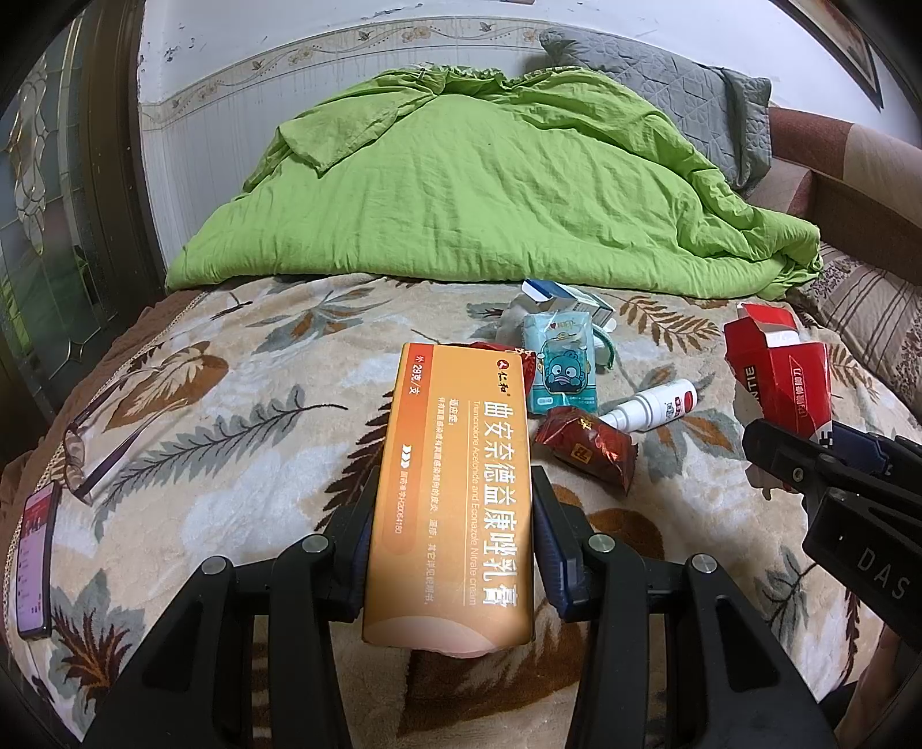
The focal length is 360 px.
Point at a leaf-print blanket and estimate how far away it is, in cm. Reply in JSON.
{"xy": [270, 383], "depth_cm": 28.1}
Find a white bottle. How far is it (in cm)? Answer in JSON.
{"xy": [661, 404], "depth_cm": 23.3}
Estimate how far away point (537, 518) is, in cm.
9.3
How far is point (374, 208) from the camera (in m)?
0.458
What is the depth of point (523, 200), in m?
0.497
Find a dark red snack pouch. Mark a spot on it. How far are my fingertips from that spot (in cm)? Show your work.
Where the fingertips would meet: pixel (458, 476), depth ≈ 13.1 cm
Dark red snack pouch: pixel (574, 435), depth ≈ 20.7 cm
Forward = object depth − fingertip depth = 20.7 − 13.1 = 7.6 cm
Right of the fingertips ≈ 7.1 cm
Down from the fingertips ≈ -0.3 cm
Straight-line distance = √(forward² + right² + down²) = √(7.6² + 7.1² + (-0.3)²) = 10.4 cm
